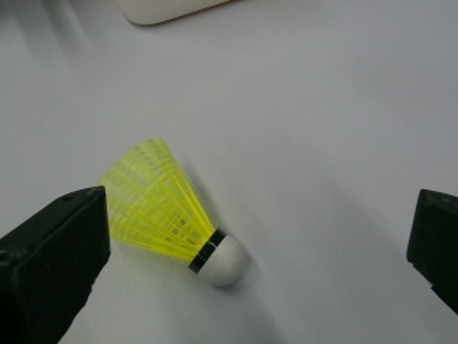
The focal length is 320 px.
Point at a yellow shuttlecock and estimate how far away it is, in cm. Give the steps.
Pixel: (159, 220)
Endpoints: (118, 162), (205, 281)
Apparent size = √((205 - 118)² + (281 - 162)²) = 147 px
True size ≈ 7.4 cm
Depth = focal length · true size / apparent size = 320 · 7.4 / 147 = 16.1 cm
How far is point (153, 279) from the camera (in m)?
0.176
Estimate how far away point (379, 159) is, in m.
0.217
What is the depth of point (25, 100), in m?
0.273
